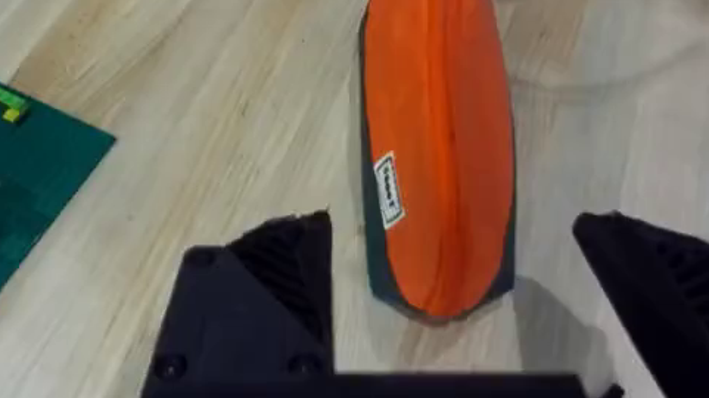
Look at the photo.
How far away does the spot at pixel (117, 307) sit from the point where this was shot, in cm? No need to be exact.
Roughly 30 cm.
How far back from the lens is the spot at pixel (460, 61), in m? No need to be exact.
It's roughly 0.25 m from the lens.
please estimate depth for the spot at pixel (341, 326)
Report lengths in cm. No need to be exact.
I'd estimate 29 cm.
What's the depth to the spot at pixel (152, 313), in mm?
I'd say 300 mm.
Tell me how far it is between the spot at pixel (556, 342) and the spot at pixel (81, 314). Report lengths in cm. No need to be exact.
approx 26 cm
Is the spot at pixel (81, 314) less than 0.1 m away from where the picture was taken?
No
